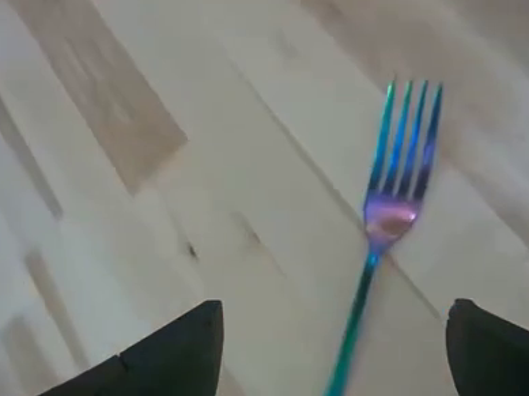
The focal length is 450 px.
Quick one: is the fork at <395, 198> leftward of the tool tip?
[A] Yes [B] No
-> [B]
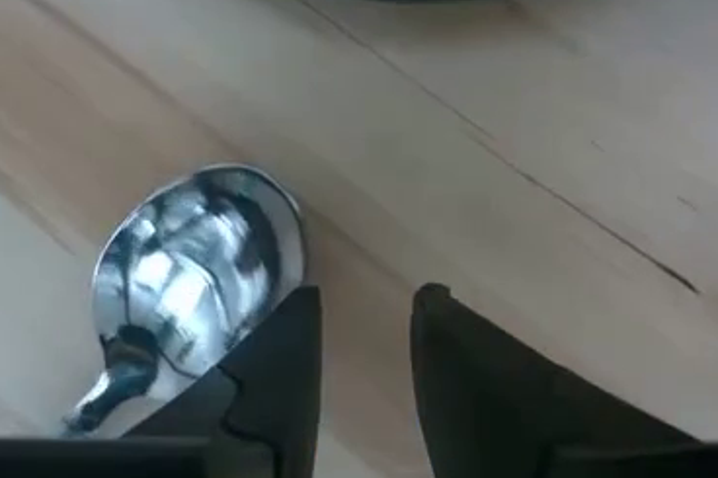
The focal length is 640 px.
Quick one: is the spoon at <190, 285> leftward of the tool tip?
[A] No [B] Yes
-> [B]
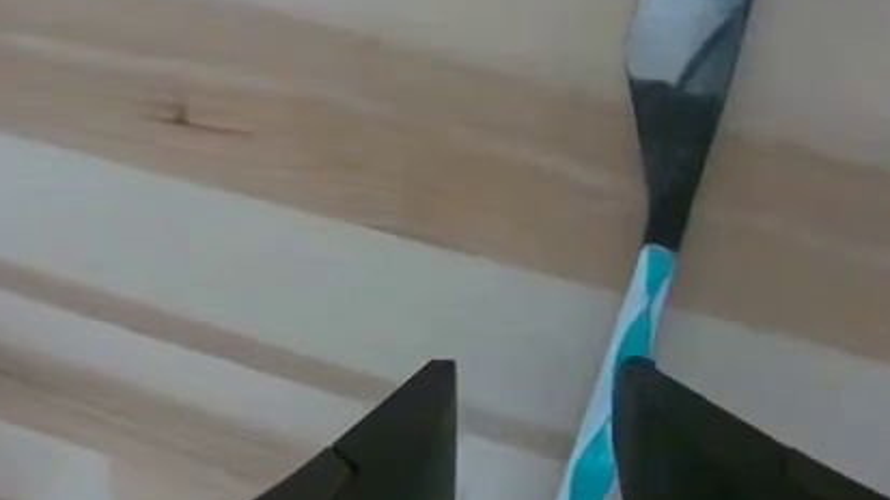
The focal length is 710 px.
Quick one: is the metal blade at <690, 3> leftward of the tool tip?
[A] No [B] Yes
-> [A]
